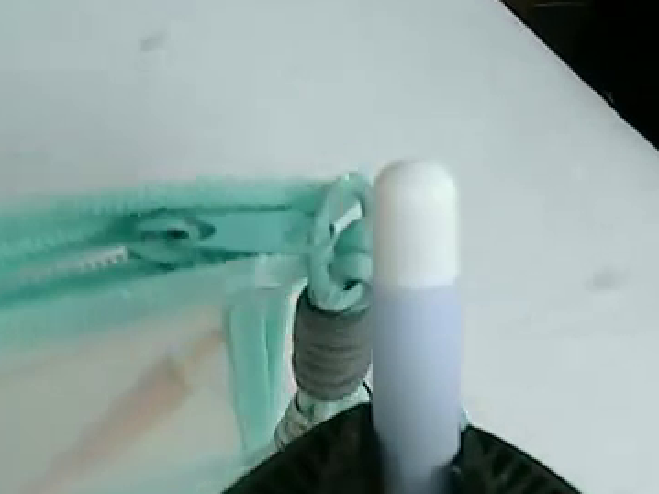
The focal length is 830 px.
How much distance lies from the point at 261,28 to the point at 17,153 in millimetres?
143

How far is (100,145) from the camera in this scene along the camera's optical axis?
423 mm

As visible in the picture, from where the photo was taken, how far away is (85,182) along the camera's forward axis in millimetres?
413

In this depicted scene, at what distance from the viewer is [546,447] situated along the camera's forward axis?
0.392 metres

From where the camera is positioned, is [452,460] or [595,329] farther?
[595,329]

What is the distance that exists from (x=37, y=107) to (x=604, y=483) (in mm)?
330

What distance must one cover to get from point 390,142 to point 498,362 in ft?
0.440

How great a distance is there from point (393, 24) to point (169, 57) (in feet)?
0.418

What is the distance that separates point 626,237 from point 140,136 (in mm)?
264

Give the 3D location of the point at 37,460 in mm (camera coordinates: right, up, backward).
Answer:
(-118, -88, -355)

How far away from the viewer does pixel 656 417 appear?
408 millimetres

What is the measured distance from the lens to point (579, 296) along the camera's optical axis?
1.418ft

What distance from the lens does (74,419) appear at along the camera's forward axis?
364 millimetres

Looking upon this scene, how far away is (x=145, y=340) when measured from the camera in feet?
1.258

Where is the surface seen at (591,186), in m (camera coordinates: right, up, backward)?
(0.150, 0.035, -0.462)

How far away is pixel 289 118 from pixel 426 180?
1.091ft

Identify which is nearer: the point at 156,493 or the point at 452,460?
the point at 452,460

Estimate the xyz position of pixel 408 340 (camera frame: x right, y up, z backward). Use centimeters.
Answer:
(1.2, -1.4, -12.7)

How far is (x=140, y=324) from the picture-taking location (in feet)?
1.264

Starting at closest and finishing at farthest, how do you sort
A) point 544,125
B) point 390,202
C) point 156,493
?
1. point 390,202
2. point 156,493
3. point 544,125

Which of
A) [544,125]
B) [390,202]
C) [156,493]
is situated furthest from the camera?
[544,125]

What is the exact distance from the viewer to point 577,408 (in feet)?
1.326

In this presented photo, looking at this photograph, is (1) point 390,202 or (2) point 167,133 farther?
(2) point 167,133
